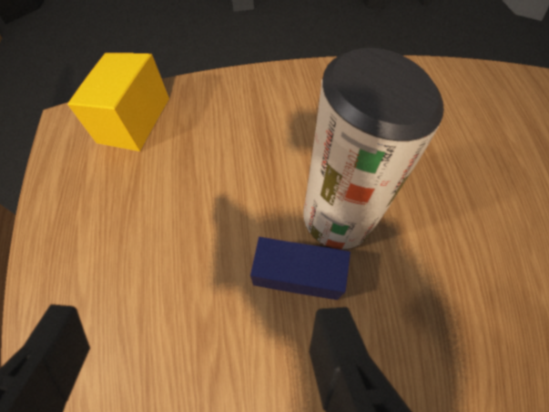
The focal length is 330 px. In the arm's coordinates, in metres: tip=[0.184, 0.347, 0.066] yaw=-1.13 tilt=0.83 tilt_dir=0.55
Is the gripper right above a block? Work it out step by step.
Block: at (300, 268)
Where the gripper would land if lowered vertically: (244, 347)
Offset right in the image ≈ 0.037 m
Offset up in the image ≈ 0.046 m
Image right, in the arm's axes = (cos(yaw), sin(yaw)) = (cos(-1.13), sin(-1.13)) = (0.427, -0.904)
Image up, in the arm's axes = (-sin(yaw), cos(yaw)) = (0.904, 0.427)
Move = offset right · image right + offset up · image up = 0.037 · (0.427, -0.904) + 0.046 · (0.904, 0.427) = (0.057, -0.014) m
New position = tip + move = (0.184, 0.347) + (0.057, -0.014) = (0.241, 0.333) m
Length of the move = √(0.057² + (-0.014)²) = 0.059 m
Lined up (within 0.02 m)? 0.059 ≥ 0.02, so no
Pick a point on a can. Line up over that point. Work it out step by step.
Can: at (366, 141)
Where the gripper would land if lowered vertically: (244, 347)
Offset right in the image ≈ 0.058 m
Offset up in the image ≈ 0.067 m
Image right, in the arm's axes = (cos(yaw), sin(yaw)) = (cos(-1.13), sin(-1.13)) = (0.427, -0.904)
Image up, in the arm's axes = (-sin(yaw), cos(yaw)) = (0.904, 0.427)
Move = offset right · image right + offset up · image up = 0.058 · (0.427, -0.904) + 0.067 · (0.904, 0.427) = (0.085, -0.024) m
New position = tip + move = (0.184, 0.347) + (0.085, -0.024) = (0.269, 0.323) m
Length of the move = √(0.085² + (-0.024)²) = 0.088 m
Already lined up (within 0.02 m)? 0.088 ≥ 0.02, so no
